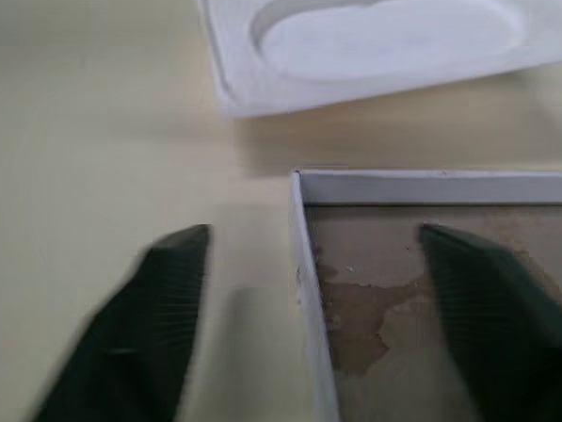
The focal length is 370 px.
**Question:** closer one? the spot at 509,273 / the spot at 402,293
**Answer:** the spot at 509,273

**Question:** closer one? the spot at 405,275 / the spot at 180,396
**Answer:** the spot at 180,396

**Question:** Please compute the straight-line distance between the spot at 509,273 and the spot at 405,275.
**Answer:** 51 mm

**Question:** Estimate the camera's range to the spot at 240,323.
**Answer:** 105 mm

